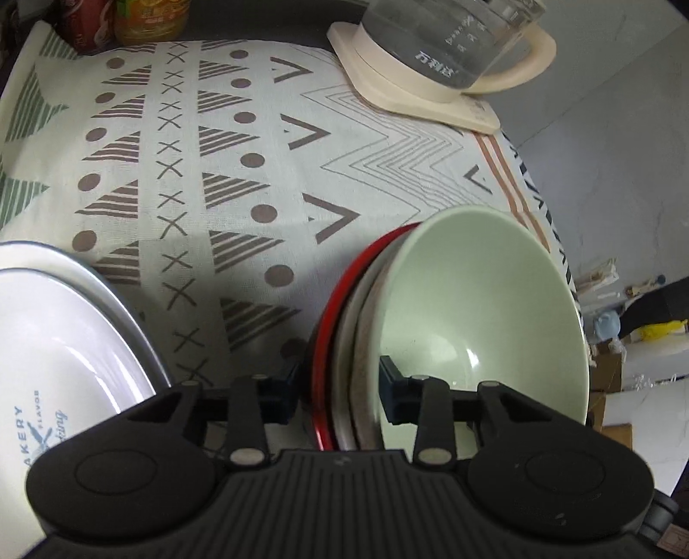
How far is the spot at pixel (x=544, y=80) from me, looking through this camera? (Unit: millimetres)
510
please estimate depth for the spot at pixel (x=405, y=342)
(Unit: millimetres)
182
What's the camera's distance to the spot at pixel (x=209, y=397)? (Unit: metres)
0.088
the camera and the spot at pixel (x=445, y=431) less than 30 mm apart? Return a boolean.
false
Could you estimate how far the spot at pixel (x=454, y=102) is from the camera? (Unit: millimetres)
308
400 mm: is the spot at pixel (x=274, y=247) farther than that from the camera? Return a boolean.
false
